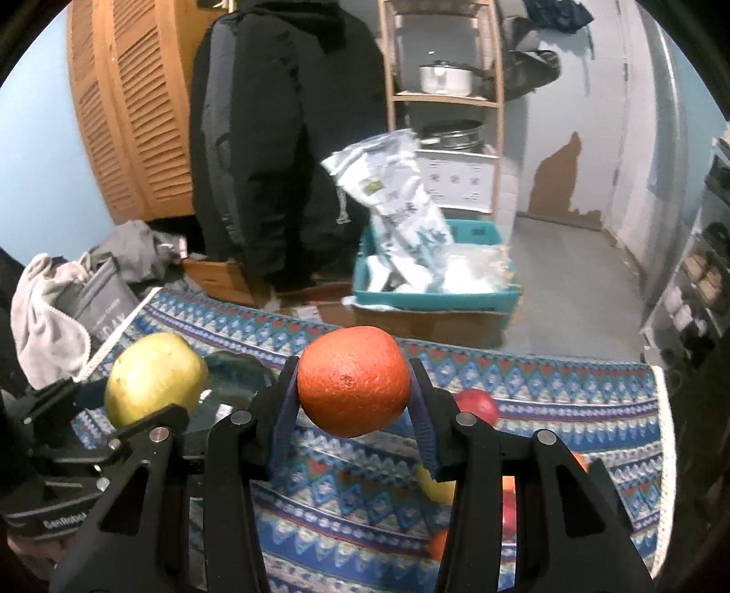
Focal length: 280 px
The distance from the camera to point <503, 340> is 83 cm.
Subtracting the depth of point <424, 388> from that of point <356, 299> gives 48 cm.
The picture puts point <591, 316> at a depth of 83 cm.
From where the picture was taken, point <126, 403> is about 11 cm away.
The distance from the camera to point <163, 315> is 55 cm.
